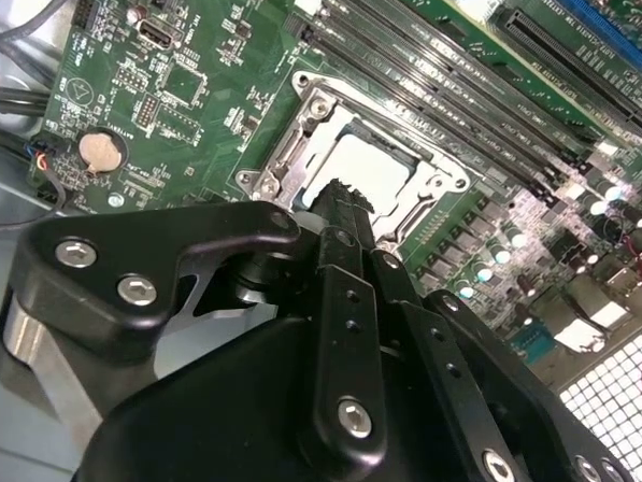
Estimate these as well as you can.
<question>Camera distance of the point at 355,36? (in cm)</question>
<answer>17.8</answer>
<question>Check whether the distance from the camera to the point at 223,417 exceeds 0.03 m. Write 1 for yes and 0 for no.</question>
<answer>1</answer>
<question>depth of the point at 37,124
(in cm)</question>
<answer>21.3</answer>
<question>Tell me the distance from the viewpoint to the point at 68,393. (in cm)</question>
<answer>6.5</answer>
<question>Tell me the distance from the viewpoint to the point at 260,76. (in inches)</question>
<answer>7.5</answer>
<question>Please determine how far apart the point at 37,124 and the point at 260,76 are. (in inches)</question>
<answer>4.8</answer>
